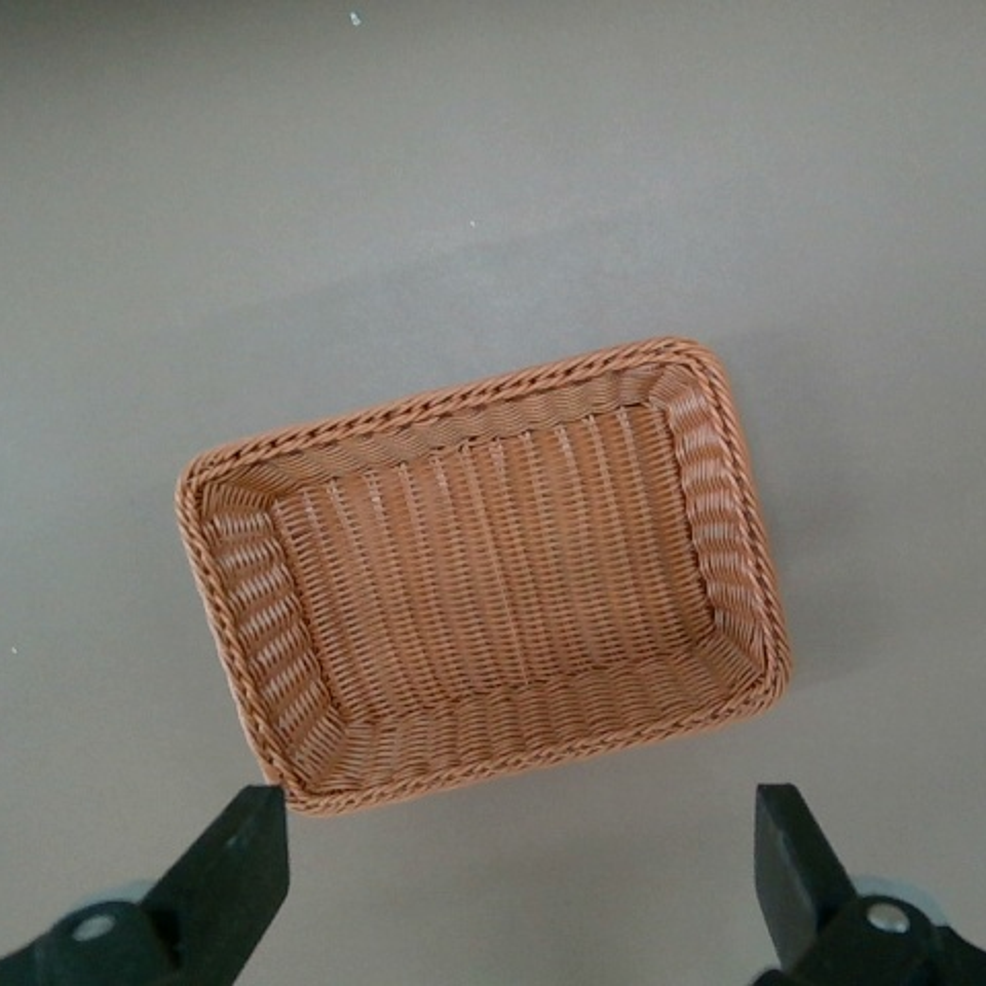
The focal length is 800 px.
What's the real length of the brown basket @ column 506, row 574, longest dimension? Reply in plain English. It's 34.1 centimeters long.
